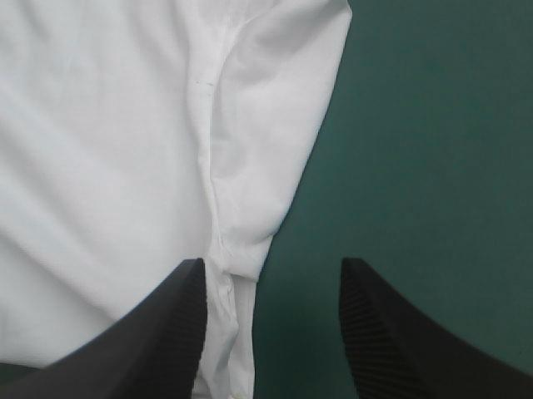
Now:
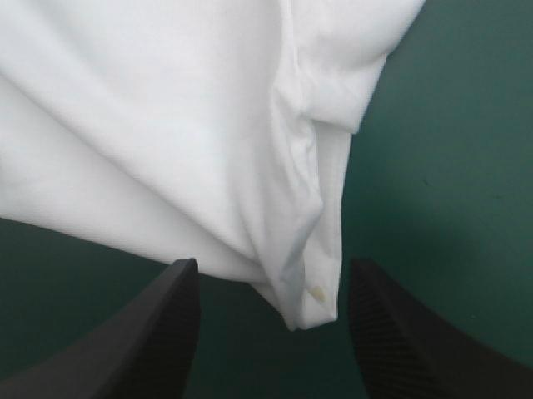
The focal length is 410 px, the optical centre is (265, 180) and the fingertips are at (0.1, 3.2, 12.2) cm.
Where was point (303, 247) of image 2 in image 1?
[227, 357]
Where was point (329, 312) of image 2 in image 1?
out of view
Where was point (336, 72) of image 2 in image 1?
[243, 246]
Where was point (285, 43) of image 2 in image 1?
[214, 231]
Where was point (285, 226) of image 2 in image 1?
[215, 342]
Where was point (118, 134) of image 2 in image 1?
[104, 290]
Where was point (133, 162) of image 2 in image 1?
[114, 308]
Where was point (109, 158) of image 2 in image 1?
[96, 306]
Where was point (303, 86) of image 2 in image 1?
[225, 255]
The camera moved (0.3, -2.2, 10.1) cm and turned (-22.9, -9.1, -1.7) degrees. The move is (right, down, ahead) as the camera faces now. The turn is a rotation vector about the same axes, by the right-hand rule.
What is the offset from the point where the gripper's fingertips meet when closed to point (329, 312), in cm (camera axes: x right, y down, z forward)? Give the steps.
Match in image 1: out of view, so can't triangulate
Depth by eye ≈ 15.5 cm
Right of the camera = (x − centre x) × depth / focal length = (329 − 265) × 15.5 / 410 = 2.4 cm
Down from the camera = (y − centre y) × depth / focal length = (312 − 180) × 15.5 / 410 = 5.0 cm
Offset = (right, down, depth) − fingertips = (2.4, 5.0, 15.5) − (0.1, 3.2, 12.2) = (2.3, 1.8, 3.3) cm
Would the fingertips close on that exact spot? no
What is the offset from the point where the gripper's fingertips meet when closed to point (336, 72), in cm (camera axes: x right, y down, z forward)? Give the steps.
Match in image 1: (243, 246)
Lens distortion: small
With the camera's turn undone = (243, 246) rotated by (22.9, 9.1, 1.7) degrees = (310, 80)
Parallax in x = 310 − 336 = -26 px
Pixels from centre = 310 − 265 = 45 px
Depth = (focal length × move right − pixels from centre × move ahead) / parallax = (410 × 0.3 − 45 × 10.1) / (-26) = (123 − 454.5) / (-26) = -331.5 / (-26) = 12.8 cm
Right of the camera = (x − centre x) × depth / focal length = (336 − 265) × 12.8 / 410 = 2.2 cm
Down from the camera = (y − centre y) × depth / focal length = (72 − 180) × 12.8 / 410 = -3.4 cm
Offset = (right, down, depth) − fingertips = (2.2, -3.4, 12.8) − (0.1, 3.2, 12.2) = (2.1, -6.6, 0.6) cm
Would the fingertips close on that exact spot? no
